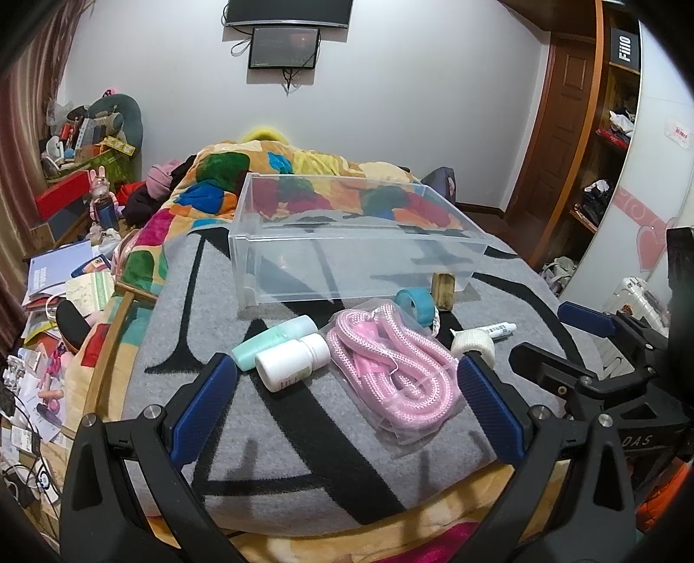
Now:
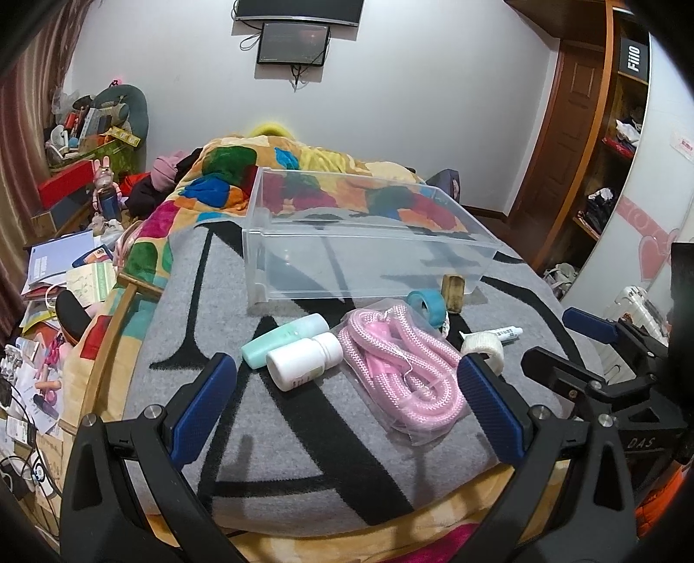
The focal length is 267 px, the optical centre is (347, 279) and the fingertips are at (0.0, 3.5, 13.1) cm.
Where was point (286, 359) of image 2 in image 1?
[273, 361]
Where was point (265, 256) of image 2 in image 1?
[255, 260]
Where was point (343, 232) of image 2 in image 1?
[333, 234]
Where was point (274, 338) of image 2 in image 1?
[263, 340]
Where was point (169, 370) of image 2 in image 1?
[163, 374]
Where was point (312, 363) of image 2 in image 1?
[299, 364]
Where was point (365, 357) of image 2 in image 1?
[352, 357]
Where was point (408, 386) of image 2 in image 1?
[395, 385]
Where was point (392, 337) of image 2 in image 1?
[380, 336]
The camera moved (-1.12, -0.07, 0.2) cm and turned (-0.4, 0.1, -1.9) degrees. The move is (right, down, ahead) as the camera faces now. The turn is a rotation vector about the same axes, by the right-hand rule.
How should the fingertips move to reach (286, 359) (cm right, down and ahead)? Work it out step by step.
Match in image 1: (273, 361)
Lens distortion: too large to triangulate
Estimated depth ≈ 16.1 cm
Right of the camera ≈ -3.8 cm
Down from the camera ≈ 5.0 cm
From the fingertips = (right, down, depth) − fingertips = (-3.8, 5.0, 16.1) − (0.0, 3.5, 13.1) = (-3.8, 1.5, 3.0) cm
If I closed now, would that point be between the fingertips? no
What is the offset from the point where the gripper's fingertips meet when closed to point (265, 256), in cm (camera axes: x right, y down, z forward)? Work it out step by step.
Match in image 1: (255, 260)
Lens distortion: too large to triangulate
Estimated depth ≈ 19.9 cm
Right of the camera ≈ -6.3 cm
Down from the camera ≈ -1.8 cm
From the fingertips = (right, down, depth) − fingertips = (-6.3, -1.8, 19.9) − (0.0, 3.5, 13.1) = (-6.3, -5.3, 6.8) cm
If I closed now, would that point be between the fingertips? no
